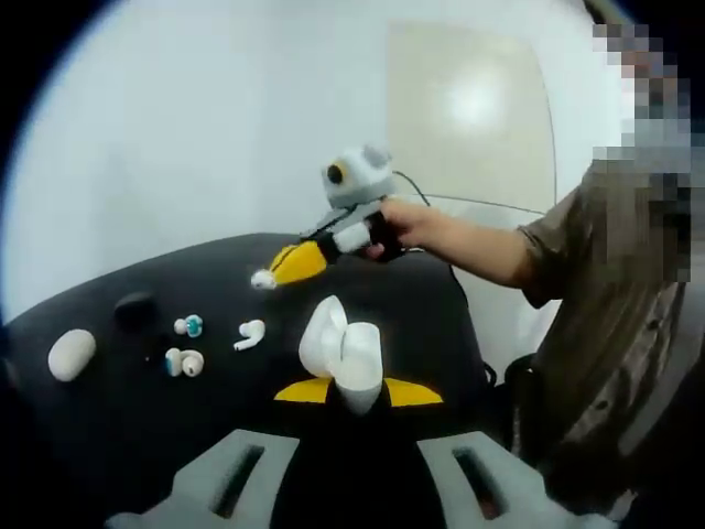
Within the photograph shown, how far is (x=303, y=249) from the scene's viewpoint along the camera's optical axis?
195 millimetres

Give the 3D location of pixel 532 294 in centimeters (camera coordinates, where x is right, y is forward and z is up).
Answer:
(27.5, 29.4, -3.6)

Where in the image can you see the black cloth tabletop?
(132,430)

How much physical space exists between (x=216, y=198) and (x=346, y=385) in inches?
30.69

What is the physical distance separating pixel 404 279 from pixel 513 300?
58.1 centimetres

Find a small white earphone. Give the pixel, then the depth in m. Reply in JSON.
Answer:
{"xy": [262, 280], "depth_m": 0.183}

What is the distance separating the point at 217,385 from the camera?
0.366ft

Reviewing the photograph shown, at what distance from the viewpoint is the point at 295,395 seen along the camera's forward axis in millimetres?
86

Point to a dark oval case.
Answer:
(134, 305)

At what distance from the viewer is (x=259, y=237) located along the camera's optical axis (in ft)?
2.297

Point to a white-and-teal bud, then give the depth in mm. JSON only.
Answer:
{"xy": [188, 325], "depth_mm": 151}

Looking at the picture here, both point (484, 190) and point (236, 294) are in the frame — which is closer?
point (236, 294)

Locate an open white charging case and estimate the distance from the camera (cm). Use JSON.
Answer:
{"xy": [344, 351], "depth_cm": 10.8}

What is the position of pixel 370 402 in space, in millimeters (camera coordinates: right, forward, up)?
(5, 92, -58)

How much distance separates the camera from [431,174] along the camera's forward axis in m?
0.651

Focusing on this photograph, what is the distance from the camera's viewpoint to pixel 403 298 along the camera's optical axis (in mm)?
261

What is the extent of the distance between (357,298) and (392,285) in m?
0.065

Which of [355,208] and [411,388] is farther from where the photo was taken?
[355,208]

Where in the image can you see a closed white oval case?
(71, 352)

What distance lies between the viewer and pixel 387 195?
0.249 meters

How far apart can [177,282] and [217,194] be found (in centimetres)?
50.0

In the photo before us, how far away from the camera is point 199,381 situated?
0.110 metres

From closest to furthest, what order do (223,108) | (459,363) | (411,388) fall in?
(411,388)
(459,363)
(223,108)
